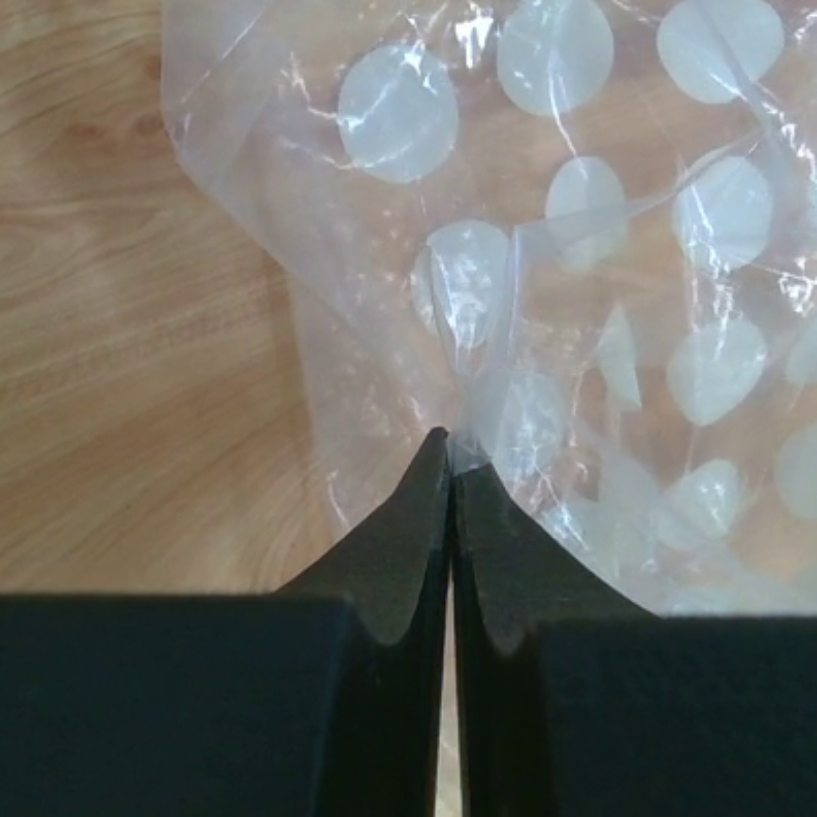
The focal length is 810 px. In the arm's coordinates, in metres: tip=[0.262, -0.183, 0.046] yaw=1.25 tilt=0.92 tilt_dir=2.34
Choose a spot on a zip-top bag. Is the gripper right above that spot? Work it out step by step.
Zip-top bag: pixel (671, 219)
Where the gripper would land: (361, 423)
Gap right in the image ~ 0.100 m
Gap up in the image ~ 0.050 m
Image right, in the arm's axes = (cos(yaw), sin(yaw)) = (cos(1.25), sin(1.25)) = (0.315, 0.949)
Image up, in the arm's axes = (-sin(yaw), cos(yaw)) = (-0.949, 0.315)
Move = gap right * image right + gap up * image up = 0.100 * (0.315, 0.949) + 0.050 * (-0.949, 0.315) = (-0.016, 0.111) m
Target = tip + move = (0.262, -0.183) + (-0.016, 0.111) = (0.246, -0.072) m
Distance to move = sqrt((-0.016)**2 + 0.111**2) = 0.112 m
Lined up (within 0.02 m)? 0.112 >= 0.02, so no
